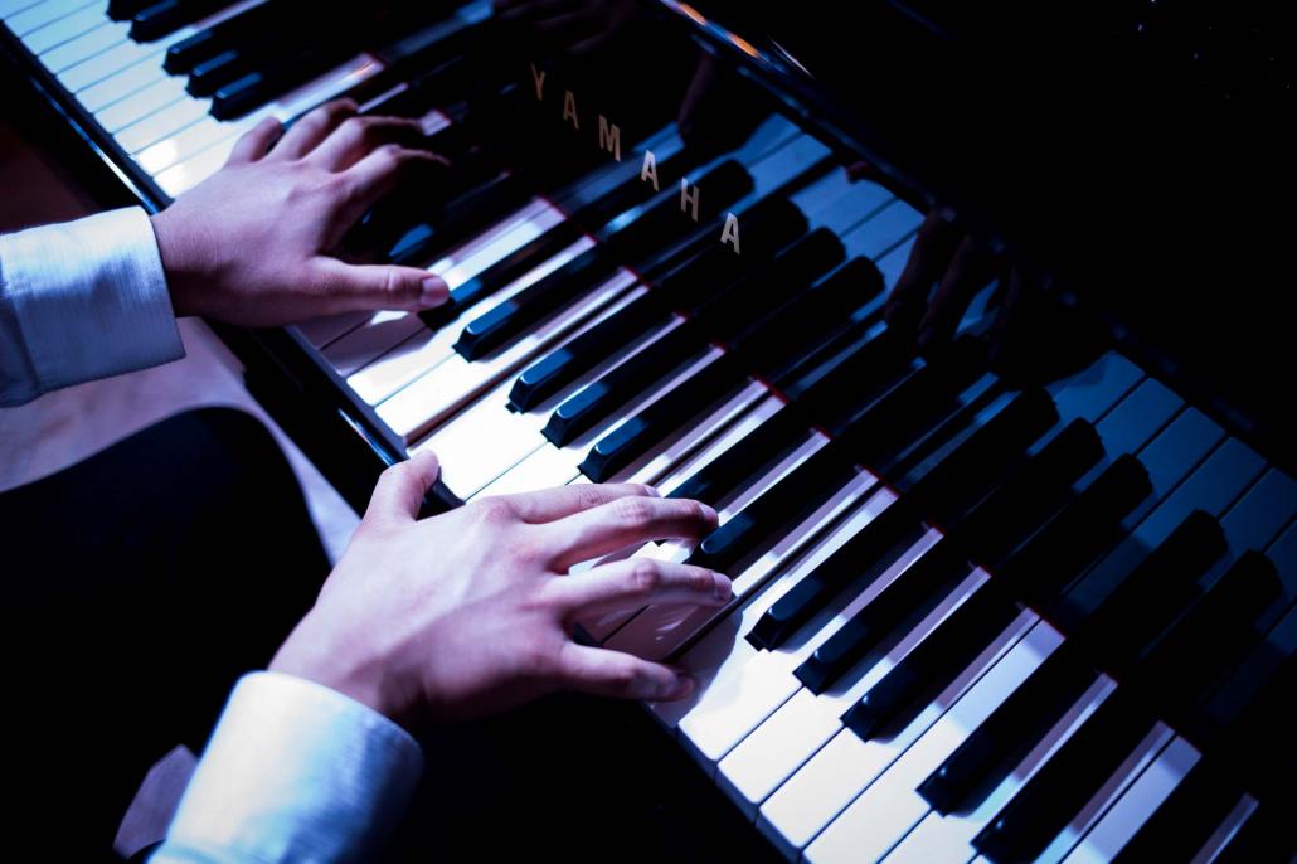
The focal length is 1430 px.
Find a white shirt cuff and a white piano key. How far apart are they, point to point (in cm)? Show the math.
White shirt cuff: at (294, 778), depth ≈ 53.7 cm
White piano key: at (826, 723), depth ≈ 55.5 cm
Gap in the image plane ≈ 20.4 cm
Depth gap = 55.5 - 53.7 = 1.8 cm
Straight-line distance = √(gap in the image plane² + depth gap²) = √(20.4² + 1.8²) = 20.5 cm
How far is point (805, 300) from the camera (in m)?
0.62
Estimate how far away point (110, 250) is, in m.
0.67
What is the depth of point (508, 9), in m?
0.67
